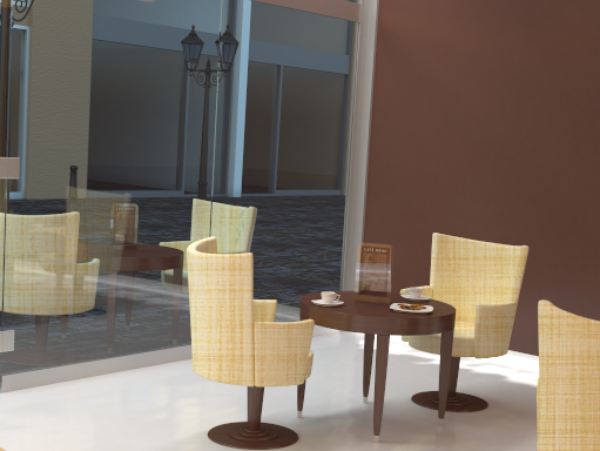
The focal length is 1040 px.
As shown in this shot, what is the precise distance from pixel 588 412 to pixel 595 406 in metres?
0.04

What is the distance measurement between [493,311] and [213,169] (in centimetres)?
227

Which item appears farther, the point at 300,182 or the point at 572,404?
the point at 300,182

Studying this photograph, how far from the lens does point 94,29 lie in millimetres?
6346

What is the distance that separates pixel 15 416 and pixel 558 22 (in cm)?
447

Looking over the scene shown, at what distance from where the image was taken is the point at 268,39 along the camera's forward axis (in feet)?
24.7

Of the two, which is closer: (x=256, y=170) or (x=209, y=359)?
(x=209, y=359)

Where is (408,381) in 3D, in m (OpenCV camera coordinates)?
(0.72, 1.04, 6.92)

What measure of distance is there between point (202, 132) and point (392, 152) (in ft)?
5.98

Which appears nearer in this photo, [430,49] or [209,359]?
[209,359]

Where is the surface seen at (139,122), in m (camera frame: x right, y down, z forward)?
(-1.02, -0.65, 6.68)

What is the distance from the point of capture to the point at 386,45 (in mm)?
8293

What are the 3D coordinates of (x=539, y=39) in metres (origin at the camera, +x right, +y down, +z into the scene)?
(1.72, -1.33, 7.41)

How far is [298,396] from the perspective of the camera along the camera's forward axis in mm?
5878

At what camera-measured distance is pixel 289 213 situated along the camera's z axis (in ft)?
25.9

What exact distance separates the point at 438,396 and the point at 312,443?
0.88 meters

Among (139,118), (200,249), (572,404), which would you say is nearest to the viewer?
(572,404)

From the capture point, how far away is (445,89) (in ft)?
26.1

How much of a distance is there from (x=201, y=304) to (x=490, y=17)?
3.67 meters

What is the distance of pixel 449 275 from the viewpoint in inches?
263

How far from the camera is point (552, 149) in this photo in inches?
290

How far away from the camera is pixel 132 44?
6.58m

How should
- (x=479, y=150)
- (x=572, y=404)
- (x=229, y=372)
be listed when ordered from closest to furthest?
(x=572, y=404) < (x=229, y=372) < (x=479, y=150)
